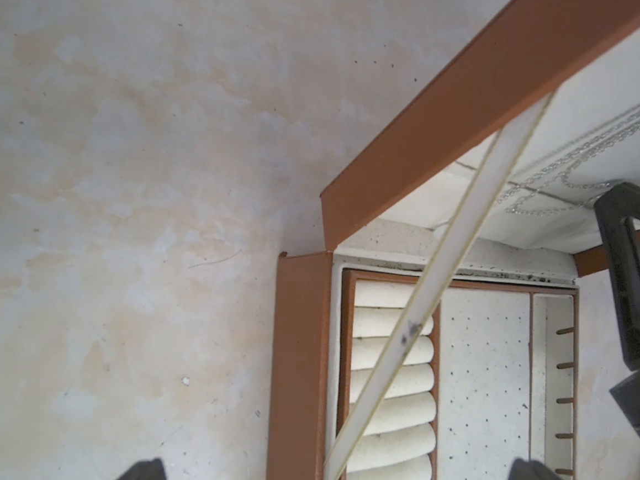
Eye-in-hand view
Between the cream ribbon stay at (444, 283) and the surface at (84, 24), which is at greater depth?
the surface at (84, 24)
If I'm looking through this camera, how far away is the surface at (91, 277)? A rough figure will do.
17 centimeters
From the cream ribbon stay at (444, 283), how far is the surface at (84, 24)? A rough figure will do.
19 centimeters
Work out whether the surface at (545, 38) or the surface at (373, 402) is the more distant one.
the surface at (373, 402)
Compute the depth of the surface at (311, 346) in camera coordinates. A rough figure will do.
17 centimeters
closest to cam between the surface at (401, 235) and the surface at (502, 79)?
the surface at (502, 79)
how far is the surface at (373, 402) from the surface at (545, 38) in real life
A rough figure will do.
12 centimeters
